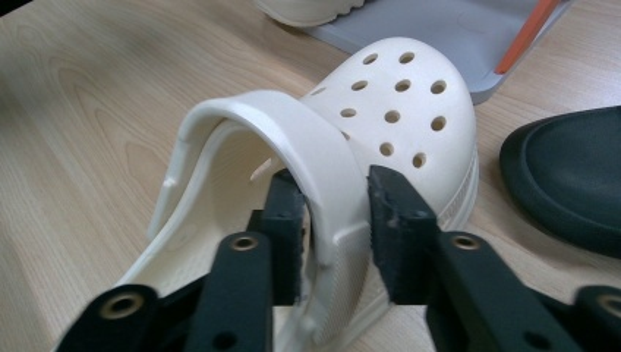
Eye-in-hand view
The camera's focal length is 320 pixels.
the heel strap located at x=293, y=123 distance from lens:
0.093 m
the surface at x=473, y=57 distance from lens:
0.235 m
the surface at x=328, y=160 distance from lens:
0.091 m
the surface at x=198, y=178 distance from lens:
0.142 m
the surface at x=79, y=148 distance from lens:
0.255 m
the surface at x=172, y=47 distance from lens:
0.311 m
